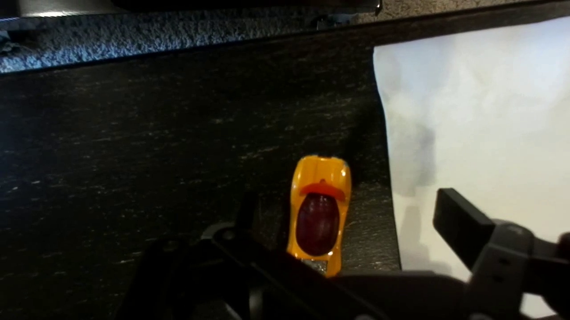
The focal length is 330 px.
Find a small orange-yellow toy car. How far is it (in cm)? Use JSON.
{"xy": [345, 178], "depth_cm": 16.5}
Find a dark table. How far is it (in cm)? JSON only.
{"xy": [133, 156], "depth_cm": 17.8}
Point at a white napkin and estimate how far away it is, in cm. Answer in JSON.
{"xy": [458, 102], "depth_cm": 18.0}
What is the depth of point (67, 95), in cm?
17.4
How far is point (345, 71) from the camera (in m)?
0.177
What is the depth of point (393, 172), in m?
0.182
